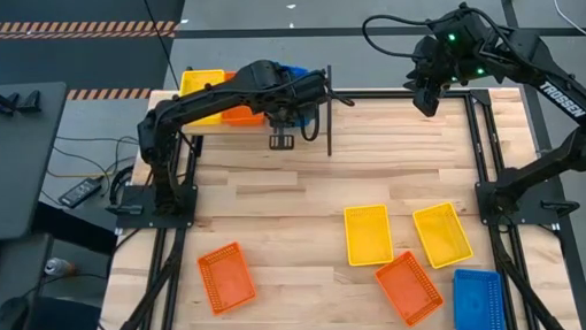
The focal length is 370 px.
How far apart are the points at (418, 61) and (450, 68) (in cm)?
6.1
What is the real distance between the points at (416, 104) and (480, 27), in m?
0.172
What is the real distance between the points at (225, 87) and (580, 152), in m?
0.650
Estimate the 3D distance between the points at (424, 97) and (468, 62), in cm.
9.7
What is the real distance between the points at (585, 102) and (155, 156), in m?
0.769
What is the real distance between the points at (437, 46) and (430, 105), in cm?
11.1
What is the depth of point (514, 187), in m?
0.890
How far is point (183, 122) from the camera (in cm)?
66.7
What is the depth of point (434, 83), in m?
0.725
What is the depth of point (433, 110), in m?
0.710
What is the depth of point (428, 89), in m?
0.703
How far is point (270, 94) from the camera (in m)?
0.645
